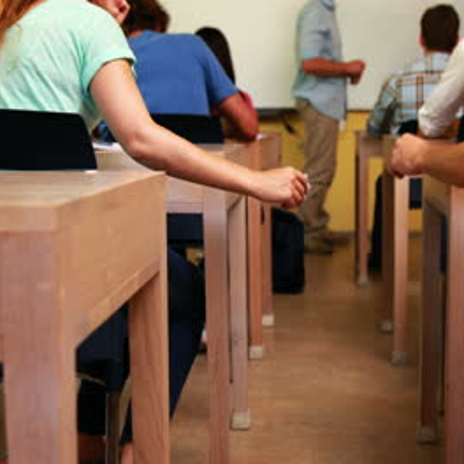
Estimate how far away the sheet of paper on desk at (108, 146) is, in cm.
186.5
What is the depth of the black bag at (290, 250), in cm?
381.2
